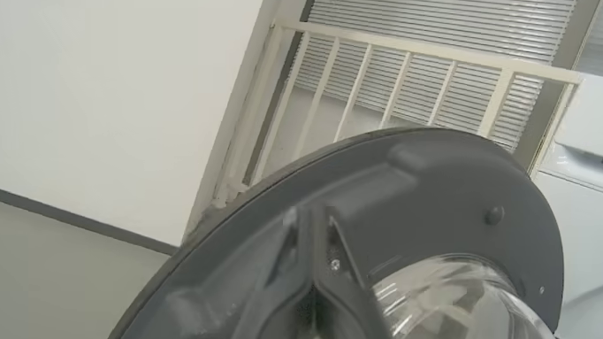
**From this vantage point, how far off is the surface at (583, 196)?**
0.493m

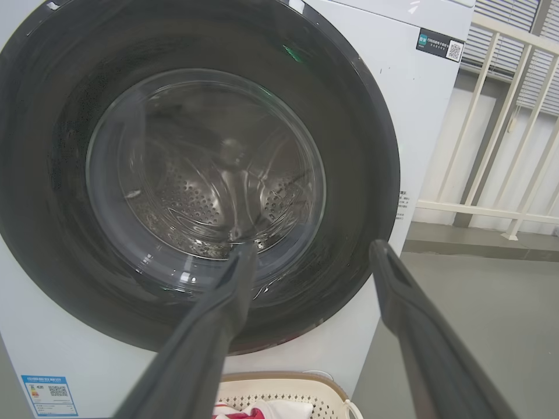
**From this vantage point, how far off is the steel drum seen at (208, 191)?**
0.431m

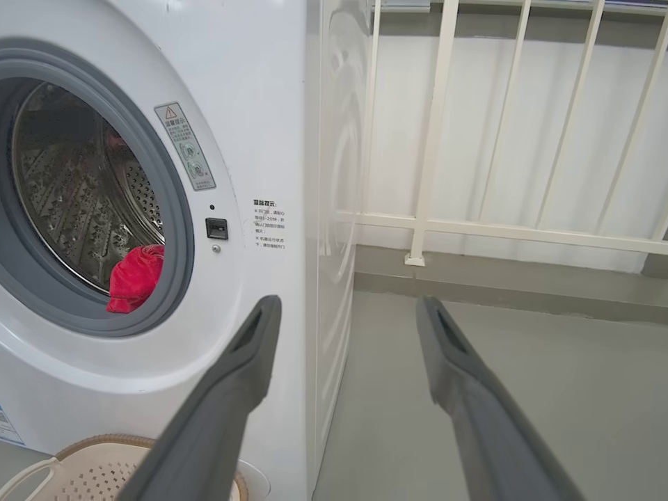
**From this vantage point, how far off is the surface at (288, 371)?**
0.386m

